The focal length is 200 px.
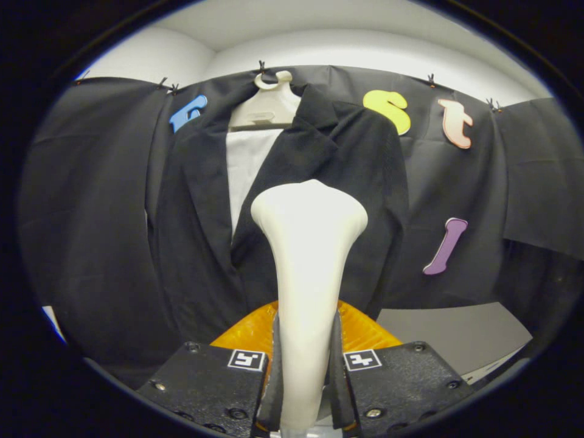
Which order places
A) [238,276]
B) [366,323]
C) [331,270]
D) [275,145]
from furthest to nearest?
1. [238,276]
2. [275,145]
3. [331,270]
4. [366,323]

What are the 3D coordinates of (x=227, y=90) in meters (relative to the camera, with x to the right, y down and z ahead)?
(-0.328, -0.706, 0.730)

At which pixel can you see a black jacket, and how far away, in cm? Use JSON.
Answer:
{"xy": [334, 170], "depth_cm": 23.8}

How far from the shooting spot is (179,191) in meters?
0.268

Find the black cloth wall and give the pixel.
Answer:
[92, 201]

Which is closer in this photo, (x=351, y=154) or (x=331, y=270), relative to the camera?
(x=331, y=270)

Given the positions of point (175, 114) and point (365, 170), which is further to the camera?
point (175, 114)

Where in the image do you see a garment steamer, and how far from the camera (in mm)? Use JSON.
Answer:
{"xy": [309, 255], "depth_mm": 121}

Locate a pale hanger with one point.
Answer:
(266, 103)

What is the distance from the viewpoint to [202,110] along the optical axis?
750mm

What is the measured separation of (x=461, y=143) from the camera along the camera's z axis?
0.513 meters

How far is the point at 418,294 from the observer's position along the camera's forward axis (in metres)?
0.678

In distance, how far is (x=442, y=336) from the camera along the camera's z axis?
0.281m

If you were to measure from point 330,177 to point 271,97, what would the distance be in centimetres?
18.6

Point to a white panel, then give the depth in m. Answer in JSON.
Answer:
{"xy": [246, 165], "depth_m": 0.253}

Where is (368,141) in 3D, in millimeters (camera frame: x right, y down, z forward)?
(102, -123, 239)

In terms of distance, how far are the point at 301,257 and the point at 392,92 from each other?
86.3cm

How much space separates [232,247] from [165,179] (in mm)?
180

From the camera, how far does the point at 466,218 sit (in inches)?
23.09

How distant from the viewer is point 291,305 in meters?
0.109

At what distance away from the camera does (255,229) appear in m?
0.250

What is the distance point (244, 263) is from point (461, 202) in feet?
2.645
